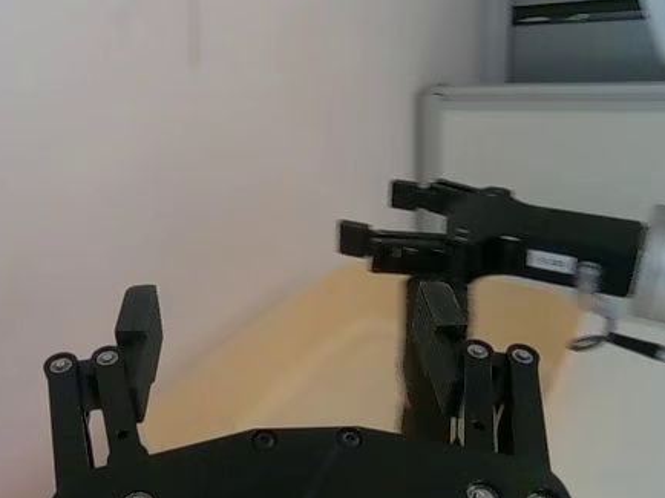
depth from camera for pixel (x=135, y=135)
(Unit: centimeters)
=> 45.9
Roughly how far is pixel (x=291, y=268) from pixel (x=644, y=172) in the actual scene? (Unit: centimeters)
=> 42.6
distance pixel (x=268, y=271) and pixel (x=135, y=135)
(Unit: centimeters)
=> 24.5
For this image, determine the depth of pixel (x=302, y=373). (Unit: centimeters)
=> 64.3
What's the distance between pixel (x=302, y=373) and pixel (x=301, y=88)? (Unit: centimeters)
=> 30.3
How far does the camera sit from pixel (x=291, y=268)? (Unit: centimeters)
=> 69.6
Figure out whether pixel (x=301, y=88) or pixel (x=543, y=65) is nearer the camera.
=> pixel (x=301, y=88)
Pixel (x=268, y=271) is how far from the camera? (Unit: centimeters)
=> 66.0
